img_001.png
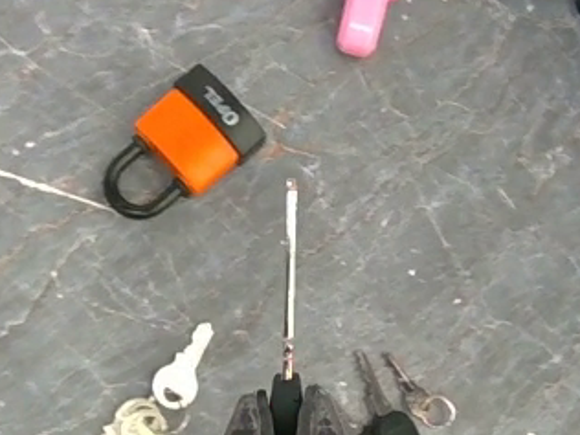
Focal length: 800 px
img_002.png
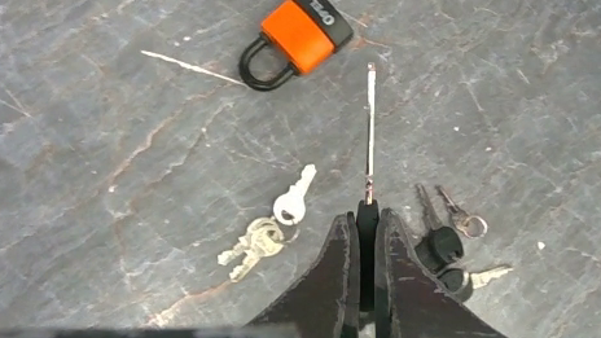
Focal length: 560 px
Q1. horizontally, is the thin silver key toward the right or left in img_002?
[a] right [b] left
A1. a

